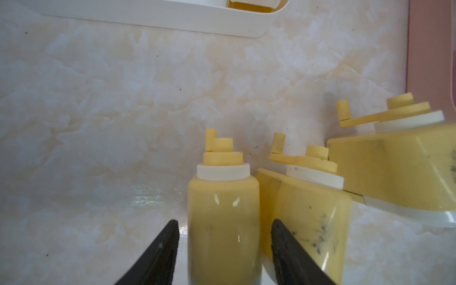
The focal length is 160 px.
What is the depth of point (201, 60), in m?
0.17
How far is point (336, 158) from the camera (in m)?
0.17
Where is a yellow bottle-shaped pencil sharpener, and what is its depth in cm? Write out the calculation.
Pixel: (396, 164)
Endpoints: (391, 97), (391, 212)
Size in pixels = 212 - 97 = 115 px
Actual size ≈ 8.1 cm
Depth = focal length · actual size / size in pixels = 160 · 8.1 / 115 = 11.3 cm
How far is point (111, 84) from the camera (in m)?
0.16
